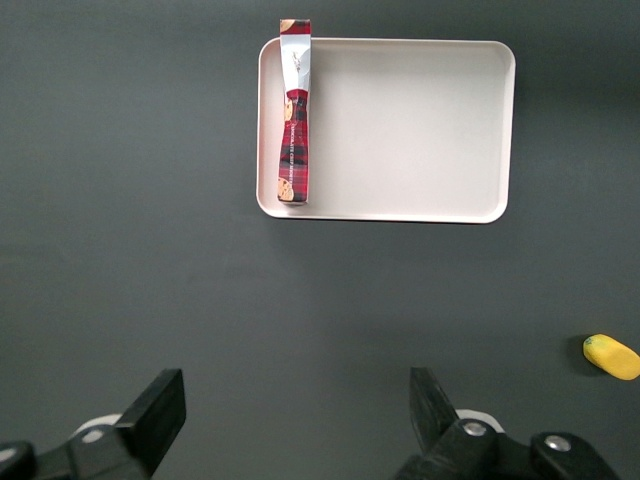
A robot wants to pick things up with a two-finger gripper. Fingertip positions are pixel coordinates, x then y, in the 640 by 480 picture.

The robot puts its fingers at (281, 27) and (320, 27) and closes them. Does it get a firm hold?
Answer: No

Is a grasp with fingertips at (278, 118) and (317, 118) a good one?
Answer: Yes

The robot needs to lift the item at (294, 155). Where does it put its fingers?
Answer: [[279, 115], [316, 115]]

